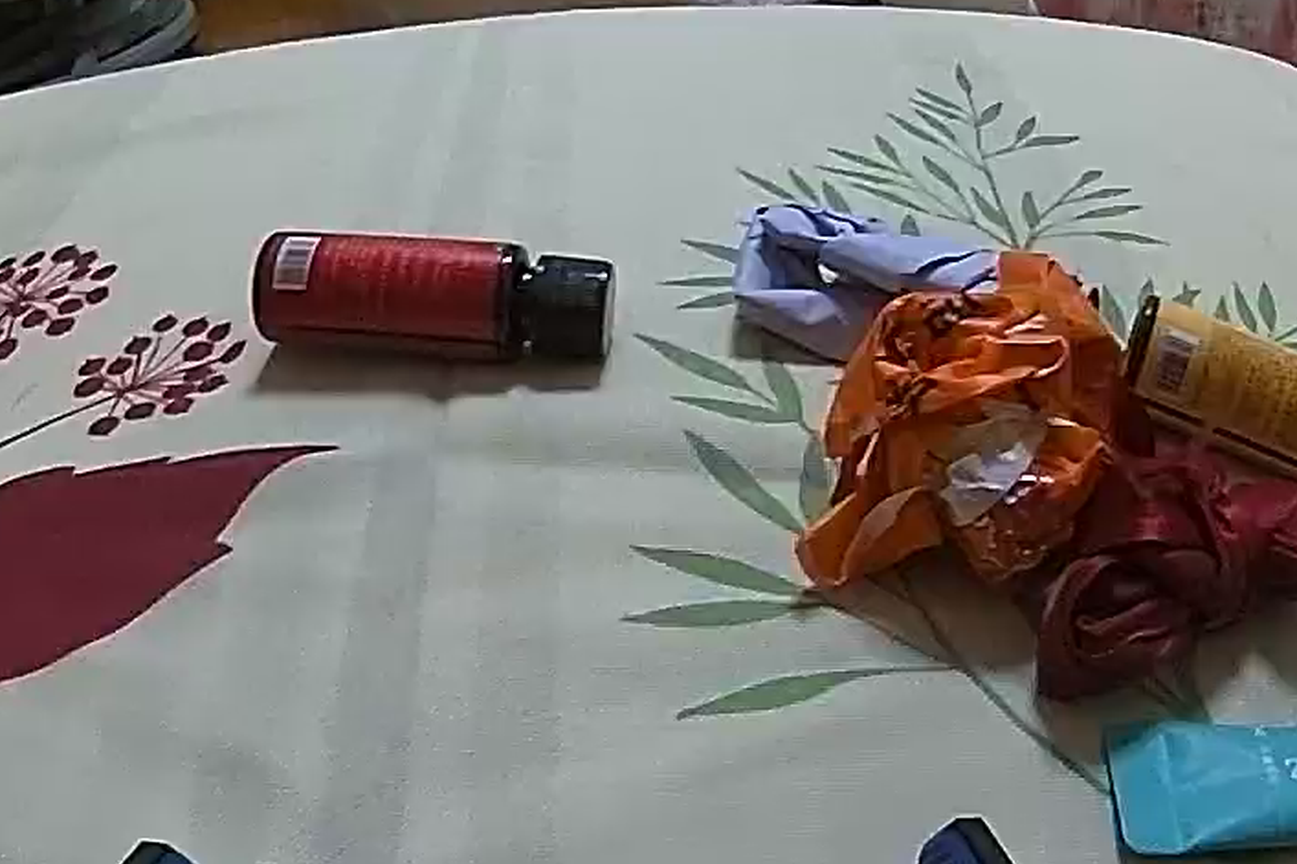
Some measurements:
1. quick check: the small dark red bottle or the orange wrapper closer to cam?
orange wrapper
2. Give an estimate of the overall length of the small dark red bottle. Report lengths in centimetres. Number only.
7.1
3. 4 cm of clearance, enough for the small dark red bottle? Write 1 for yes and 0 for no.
1
